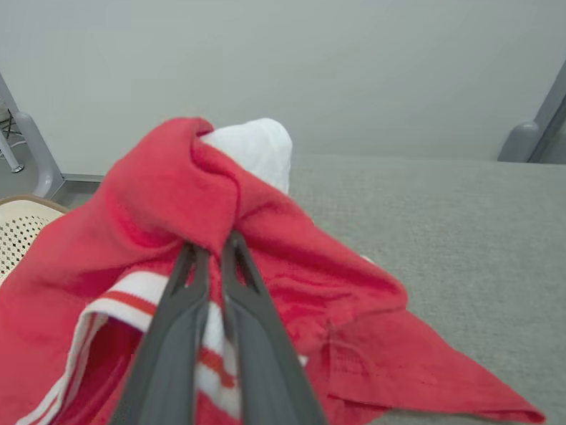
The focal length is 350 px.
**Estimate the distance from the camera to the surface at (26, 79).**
0.612m

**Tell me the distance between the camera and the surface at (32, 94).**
0.633m

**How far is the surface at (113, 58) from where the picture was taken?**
0.583m

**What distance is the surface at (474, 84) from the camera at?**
0.592m

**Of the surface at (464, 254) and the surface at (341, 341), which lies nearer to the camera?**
the surface at (341, 341)

